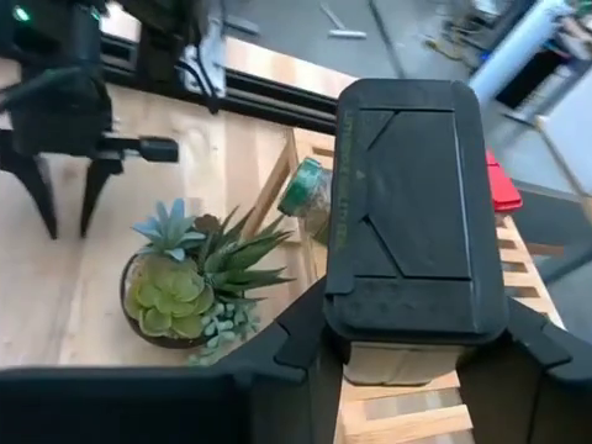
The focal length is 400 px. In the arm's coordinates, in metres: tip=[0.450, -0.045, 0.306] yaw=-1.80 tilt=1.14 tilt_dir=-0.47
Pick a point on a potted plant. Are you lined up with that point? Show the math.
Potted plant: at (190, 290)
Where the gripper would land, going straight down: below the image
Gap right in the image: about -0.043 m
Gap up in the image: about 0.110 m
Image right, in the arm's axes = (cos(yaw), sin(yaw)) = (cos(-1.80), sin(-1.80)) = (-0.227, -0.974)
Image up, in the arm's axes = (-sin(yaw), cos(yaw)) = (0.974, -0.227)
Move = gap right * image right + gap up * image up = -0.043 * (-0.227, -0.974) + 0.110 * (0.974, -0.227) = (0.117, 0.017) m
New position = tip + move = (0.450, -0.045) + (0.117, 0.017) = (0.567, -0.028) m
Distance to move = sqrt(0.117^2 + 0.017^2) = 0.118 m
Lined up (within 0.02 m)? 0.118 >= 0.02, so no
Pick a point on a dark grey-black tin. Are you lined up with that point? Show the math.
Dark grey-black tin: at (412, 211)
Where the gripper would land, going straight down: below the image
Gap right in the image: about -0.018 m
Gap up in the image: about -0.008 m (as if seen from straight overhead; perspective puts the point's pixel above the landing spot)
Image right, in the arm's axes = (cos(yaw), sin(yaw)) = (cos(-1.80), sin(-1.80)) = (-0.227, -0.974)
Image up, in the arm's axes = (-sin(yaw), cos(yaw)) = (0.974, -0.227)
Move = gap right * image right + gap up * image up = -0.018 * (-0.227, -0.974) + (-0.008) * (0.974, -0.227) = (-0.004, 0.019) m
New position = tip + move = (0.450, -0.045) + (-0.004, 0.019) = (0.446, -0.026) m
Distance to move = sqrt((-0.004)^2 + 0.019^2) = 0.019 m
Lined up (within 0.02 m)? 0.019 < 0.02, so yes
